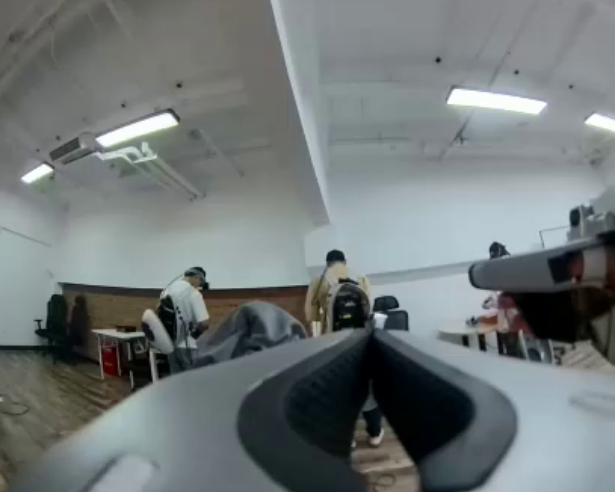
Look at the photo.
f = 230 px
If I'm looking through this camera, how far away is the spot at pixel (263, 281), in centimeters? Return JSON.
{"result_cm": 332.3}
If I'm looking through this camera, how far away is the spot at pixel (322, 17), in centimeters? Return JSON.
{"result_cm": 152.0}
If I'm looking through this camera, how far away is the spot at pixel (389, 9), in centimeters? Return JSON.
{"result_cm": 134.2}
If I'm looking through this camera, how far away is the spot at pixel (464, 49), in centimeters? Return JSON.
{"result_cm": 152.2}
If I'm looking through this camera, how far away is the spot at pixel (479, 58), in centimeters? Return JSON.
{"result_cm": 156.4}
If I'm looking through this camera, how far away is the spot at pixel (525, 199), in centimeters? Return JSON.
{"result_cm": 268.8}
